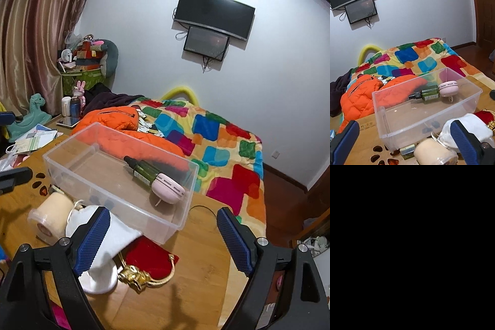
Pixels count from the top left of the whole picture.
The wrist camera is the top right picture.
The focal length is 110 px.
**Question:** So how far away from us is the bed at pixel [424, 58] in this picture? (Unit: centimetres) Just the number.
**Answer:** 81.9

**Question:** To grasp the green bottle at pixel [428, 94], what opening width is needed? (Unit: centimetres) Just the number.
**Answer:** 3.4

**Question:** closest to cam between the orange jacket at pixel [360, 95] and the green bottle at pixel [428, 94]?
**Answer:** green bottle

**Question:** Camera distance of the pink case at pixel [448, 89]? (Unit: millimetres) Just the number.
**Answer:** 303

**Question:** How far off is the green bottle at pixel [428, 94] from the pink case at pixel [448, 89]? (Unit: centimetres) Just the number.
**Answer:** 6.1

